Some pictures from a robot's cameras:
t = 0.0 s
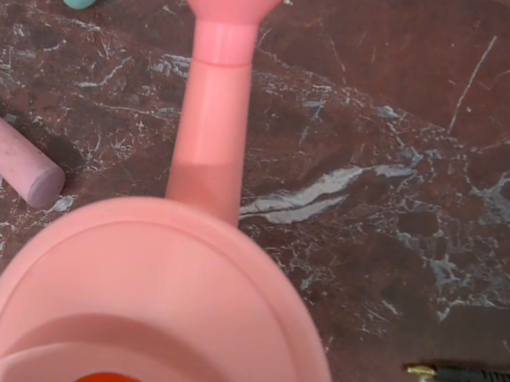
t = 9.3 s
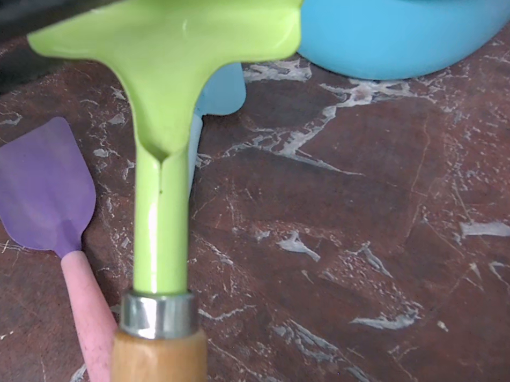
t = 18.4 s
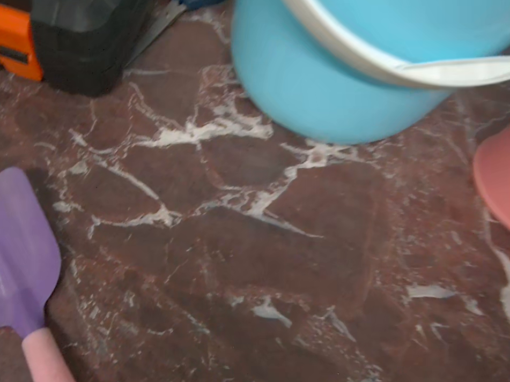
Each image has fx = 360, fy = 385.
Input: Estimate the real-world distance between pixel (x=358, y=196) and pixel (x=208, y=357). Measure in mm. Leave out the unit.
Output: 162
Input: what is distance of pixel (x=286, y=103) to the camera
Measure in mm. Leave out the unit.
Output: 280
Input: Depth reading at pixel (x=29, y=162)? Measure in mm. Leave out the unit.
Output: 238
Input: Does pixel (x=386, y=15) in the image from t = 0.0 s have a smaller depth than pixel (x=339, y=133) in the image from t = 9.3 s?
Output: yes
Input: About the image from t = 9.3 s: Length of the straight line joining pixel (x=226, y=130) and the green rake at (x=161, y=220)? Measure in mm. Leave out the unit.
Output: 213
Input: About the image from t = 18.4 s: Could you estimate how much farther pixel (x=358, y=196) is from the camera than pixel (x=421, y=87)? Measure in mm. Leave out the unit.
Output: 85
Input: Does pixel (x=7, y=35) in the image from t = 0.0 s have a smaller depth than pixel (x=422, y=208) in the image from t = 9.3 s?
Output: yes
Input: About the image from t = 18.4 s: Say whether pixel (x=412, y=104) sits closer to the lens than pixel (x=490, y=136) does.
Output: yes
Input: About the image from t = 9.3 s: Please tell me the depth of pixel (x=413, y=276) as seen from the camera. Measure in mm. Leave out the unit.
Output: 247
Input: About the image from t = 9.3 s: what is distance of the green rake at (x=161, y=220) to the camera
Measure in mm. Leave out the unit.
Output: 75
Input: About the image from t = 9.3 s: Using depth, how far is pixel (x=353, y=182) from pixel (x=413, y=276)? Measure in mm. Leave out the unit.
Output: 64
